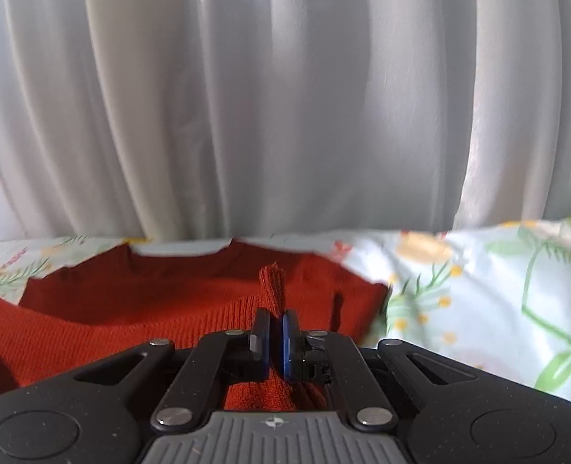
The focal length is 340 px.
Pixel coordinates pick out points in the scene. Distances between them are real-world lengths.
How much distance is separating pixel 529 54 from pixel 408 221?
28.7 cm

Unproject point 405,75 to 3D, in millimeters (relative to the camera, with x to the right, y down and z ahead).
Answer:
(141, -182, 351)

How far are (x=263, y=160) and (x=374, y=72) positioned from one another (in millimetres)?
180

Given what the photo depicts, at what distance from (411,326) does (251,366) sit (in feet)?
0.753

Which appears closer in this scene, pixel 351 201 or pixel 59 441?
pixel 59 441

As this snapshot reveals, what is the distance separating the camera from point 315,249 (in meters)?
0.411

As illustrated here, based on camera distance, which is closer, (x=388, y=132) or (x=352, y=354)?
(x=352, y=354)

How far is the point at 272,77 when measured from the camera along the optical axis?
1.232 ft

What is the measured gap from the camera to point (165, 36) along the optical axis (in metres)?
0.359

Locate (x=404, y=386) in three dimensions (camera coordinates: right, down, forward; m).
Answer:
(0.027, 0.034, 0.067)

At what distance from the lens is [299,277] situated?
0.361 meters

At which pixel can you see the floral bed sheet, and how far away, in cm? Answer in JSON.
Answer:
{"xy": [475, 301], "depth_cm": 29.6}

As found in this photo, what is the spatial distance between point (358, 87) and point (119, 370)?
0.384 m

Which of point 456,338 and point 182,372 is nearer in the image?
point 182,372

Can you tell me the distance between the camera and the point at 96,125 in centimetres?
43.1

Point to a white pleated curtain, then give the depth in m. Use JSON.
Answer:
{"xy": [270, 88], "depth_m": 0.384}

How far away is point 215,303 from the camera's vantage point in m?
0.341

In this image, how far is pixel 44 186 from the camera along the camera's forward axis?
48.4 cm

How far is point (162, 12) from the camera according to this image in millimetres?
341
